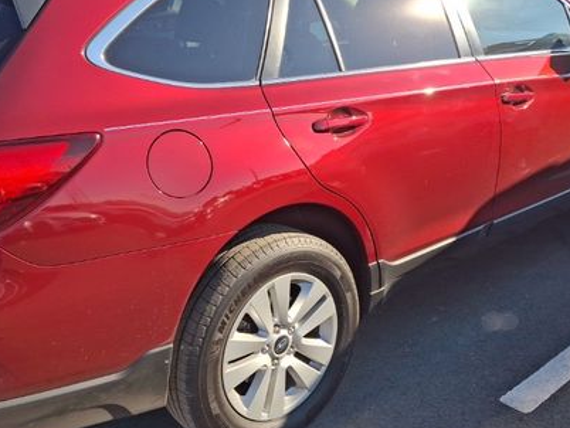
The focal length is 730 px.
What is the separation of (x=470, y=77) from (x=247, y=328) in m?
1.50

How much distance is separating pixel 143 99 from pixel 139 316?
2.13 ft

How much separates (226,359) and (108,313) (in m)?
0.48

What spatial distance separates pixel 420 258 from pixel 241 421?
107cm

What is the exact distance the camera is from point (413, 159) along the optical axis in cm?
290

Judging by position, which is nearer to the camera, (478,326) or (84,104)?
(84,104)

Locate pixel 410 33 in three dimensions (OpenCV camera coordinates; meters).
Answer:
(0.53, -0.77, 3.05)

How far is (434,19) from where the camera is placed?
315 cm

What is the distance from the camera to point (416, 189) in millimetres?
2956

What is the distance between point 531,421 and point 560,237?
2.07 m

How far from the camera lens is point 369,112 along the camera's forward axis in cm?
272

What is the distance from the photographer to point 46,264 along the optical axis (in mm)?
2012

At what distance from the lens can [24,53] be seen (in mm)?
2082

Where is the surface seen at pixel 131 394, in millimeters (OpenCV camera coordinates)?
(-477, 561, 2293)

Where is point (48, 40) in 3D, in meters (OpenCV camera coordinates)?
(-0.68, -0.50, 2.11)

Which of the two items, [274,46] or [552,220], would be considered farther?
[552,220]

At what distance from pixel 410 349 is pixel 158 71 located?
177 cm

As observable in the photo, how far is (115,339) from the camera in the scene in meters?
2.19

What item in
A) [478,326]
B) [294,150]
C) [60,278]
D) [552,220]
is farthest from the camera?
[552,220]

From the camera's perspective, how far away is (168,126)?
2.19 metres

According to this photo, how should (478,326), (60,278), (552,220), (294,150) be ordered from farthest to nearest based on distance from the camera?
(552,220) → (478,326) → (294,150) → (60,278)

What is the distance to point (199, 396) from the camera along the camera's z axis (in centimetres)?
239

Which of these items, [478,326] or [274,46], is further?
[478,326]
